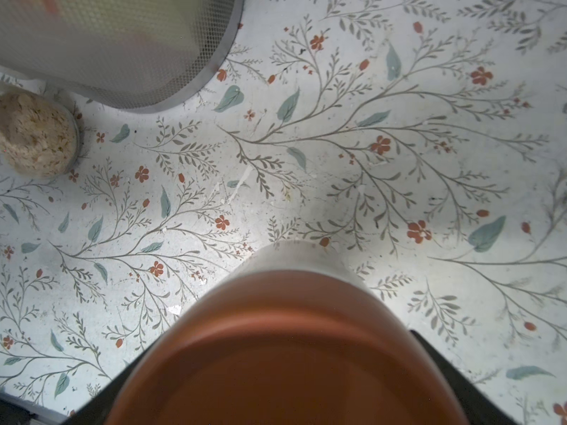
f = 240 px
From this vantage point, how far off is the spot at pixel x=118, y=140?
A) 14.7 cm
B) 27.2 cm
B)

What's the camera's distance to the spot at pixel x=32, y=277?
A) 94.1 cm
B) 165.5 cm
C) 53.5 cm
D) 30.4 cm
D)

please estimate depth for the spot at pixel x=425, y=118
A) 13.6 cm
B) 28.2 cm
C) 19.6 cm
C)

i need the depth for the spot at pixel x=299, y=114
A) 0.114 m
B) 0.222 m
B)

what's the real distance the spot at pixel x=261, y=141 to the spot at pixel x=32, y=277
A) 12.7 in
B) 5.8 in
A)

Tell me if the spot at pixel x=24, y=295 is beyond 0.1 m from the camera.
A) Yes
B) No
A)

